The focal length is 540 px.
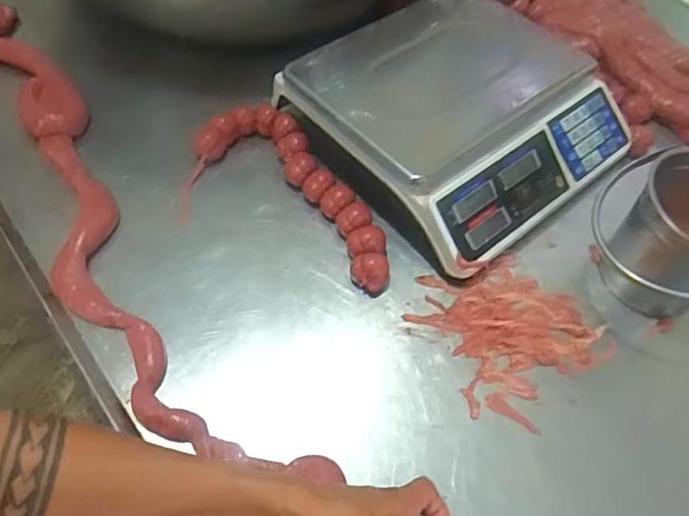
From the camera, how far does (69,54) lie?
859 millimetres

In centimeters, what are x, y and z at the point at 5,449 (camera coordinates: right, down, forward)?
(-18.9, 10.7, 29.6)

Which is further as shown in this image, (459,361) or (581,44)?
(581,44)

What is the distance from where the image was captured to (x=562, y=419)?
1.736ft

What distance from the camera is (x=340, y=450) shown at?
50.0 cm

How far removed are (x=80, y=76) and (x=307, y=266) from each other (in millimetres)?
526

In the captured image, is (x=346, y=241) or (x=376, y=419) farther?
(x=346, y=241)

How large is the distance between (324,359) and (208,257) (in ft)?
0.575

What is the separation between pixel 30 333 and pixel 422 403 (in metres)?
1.154

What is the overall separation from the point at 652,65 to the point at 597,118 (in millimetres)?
172

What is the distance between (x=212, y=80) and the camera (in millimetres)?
838

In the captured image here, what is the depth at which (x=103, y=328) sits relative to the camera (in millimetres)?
526

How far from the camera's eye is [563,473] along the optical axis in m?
0.504

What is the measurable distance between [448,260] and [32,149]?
1.654 feet

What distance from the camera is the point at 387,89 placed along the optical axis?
0.611m

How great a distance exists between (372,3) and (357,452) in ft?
2.012

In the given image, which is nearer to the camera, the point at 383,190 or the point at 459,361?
the point at 459,361

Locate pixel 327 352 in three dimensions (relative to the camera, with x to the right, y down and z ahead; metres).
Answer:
(-0.017, 0.095, 0.547)

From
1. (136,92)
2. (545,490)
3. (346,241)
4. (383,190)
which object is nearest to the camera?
(545,490)

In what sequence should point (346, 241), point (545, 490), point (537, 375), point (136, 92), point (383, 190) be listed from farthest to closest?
point (136, 92) → point (383, 190) → point (346, 241) → point (537, 375) → point (545, 490)

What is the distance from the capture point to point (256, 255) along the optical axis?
599mm

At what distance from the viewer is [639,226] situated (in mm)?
572

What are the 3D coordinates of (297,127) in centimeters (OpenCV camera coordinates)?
(-5.8, -15.7, 65.5)
